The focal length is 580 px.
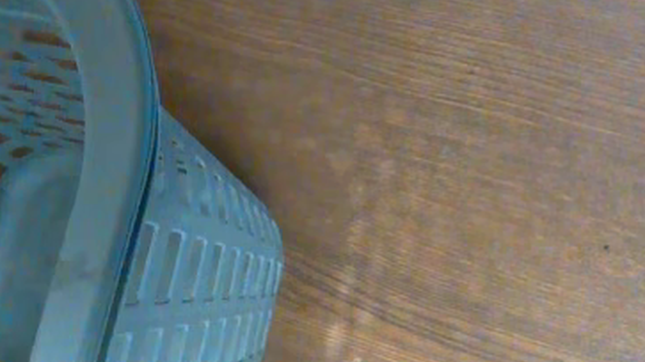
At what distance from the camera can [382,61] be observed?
0.43 m

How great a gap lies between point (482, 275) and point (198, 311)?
0.21 metres

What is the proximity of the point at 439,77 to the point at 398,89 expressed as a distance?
31mm

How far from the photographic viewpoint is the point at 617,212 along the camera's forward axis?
0.37m

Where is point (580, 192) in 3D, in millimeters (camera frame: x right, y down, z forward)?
(173, 8, 378)

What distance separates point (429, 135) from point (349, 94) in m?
0.07

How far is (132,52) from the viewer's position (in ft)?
0.53

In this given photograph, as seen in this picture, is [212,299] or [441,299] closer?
[212,299]

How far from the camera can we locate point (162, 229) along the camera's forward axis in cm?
19.8

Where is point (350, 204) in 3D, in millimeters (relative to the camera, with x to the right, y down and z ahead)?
(21, 18, 416)

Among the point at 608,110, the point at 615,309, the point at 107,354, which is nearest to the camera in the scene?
the point at 107,354

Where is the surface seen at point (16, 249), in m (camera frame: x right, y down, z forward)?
(-0.232, 0.053, 0.450)

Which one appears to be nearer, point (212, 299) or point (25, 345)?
point (212, 299)

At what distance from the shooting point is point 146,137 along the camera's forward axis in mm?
158

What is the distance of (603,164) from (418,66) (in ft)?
0.48

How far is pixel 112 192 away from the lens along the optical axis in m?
0.16

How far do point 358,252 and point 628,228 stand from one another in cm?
18.1

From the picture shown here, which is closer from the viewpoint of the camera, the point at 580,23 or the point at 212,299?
the point at 212,299

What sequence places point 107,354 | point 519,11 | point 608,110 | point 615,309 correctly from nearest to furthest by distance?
point 107,354, point 615,309, point 608,110, point 519,11

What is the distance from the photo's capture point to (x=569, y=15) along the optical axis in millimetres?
405

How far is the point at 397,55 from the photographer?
1.414ft

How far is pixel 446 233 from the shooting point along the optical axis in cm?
39.4

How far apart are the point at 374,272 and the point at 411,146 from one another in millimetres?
94
